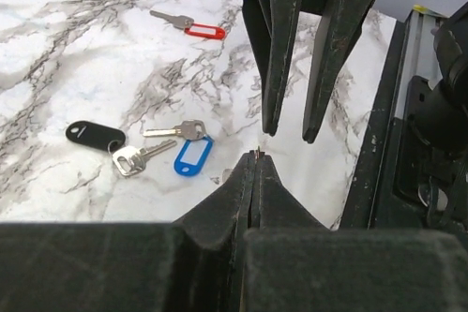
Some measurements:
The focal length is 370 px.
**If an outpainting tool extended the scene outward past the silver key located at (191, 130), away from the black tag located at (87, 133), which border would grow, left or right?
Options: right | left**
right

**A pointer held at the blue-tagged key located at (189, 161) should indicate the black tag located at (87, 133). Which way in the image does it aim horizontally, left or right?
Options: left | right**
left

